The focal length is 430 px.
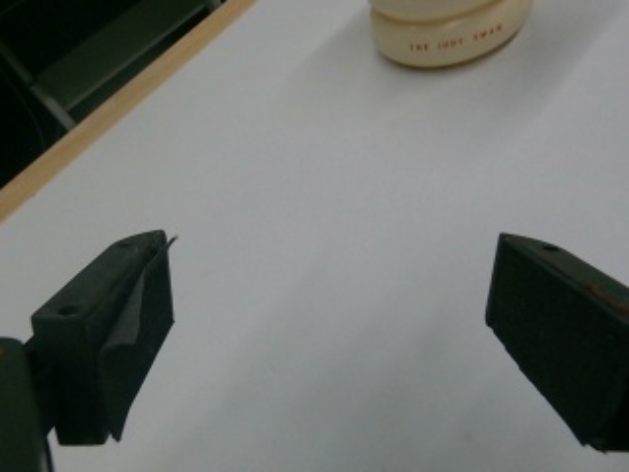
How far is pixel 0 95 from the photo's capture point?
1.348 metres

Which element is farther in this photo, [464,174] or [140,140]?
[140,140]

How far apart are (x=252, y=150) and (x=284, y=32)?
0.491 ft

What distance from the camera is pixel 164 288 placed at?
0.305 feet

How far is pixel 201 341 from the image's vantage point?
0.697 feet

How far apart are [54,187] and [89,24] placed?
148.2 centimetres

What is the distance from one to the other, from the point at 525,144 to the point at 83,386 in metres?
0.229

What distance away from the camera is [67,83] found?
4.825ft

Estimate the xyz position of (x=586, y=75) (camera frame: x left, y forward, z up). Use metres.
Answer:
(-0.149, 0.243, 0.088)

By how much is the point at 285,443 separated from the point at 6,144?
168.9 cm

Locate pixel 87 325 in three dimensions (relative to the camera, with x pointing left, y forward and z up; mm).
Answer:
(34, 62, -14)

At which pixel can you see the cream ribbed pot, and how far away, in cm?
(449, 32), 25.7 cm

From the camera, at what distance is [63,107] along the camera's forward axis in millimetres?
1474

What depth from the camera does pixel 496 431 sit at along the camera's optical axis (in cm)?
15.7

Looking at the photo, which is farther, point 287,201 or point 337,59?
point 337,59

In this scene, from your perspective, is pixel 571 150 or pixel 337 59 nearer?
pixel 571 150

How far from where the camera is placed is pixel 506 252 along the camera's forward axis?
96 mm

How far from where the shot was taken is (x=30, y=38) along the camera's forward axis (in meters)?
1.361
